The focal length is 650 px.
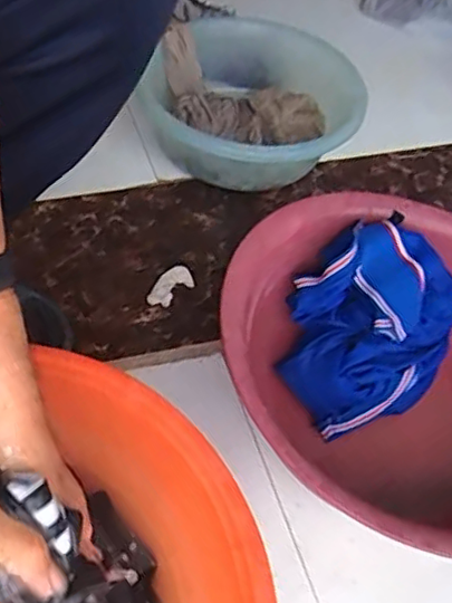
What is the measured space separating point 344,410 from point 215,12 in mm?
652

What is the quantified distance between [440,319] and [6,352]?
0.478m

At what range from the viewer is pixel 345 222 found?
709mm

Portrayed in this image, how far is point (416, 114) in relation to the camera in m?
1.133

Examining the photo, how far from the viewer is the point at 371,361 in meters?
0.671

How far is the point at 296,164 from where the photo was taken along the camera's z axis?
34.39 inches

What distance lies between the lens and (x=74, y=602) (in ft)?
1.177

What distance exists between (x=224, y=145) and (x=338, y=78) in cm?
22.9

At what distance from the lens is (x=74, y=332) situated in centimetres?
69.6

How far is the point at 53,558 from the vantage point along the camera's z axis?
1.172 feet

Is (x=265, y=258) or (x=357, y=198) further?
(x=357, y=198)

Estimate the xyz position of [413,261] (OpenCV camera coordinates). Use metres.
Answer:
(0.191, -0.042, 0.699)

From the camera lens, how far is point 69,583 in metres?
0.359

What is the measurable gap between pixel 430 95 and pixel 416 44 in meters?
0.096

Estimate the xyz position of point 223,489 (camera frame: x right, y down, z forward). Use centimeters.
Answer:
(-0.3, 13.9, 49.2)

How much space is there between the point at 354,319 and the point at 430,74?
2.035 ft

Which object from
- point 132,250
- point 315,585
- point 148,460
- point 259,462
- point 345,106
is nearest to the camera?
point 148,460

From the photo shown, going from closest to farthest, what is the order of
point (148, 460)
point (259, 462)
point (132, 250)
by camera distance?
point (148, 460) → point (259, 462) → point (132, 250)

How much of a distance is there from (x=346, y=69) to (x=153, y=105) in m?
0.285

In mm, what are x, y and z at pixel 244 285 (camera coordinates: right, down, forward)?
(17, -17, 638)

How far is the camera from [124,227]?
80.9 centimetres

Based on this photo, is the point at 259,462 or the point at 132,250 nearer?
the point at 259,462

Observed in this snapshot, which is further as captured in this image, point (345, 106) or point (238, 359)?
point (345, 106)
